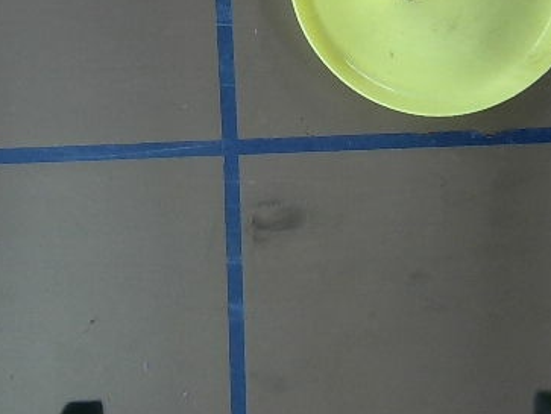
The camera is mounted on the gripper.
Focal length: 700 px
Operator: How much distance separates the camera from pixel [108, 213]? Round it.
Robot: 45 cm
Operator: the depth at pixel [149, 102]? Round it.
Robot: 44 cm
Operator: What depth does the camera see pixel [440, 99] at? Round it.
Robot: 43 cm
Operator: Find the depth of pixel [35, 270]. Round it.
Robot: 45 cm
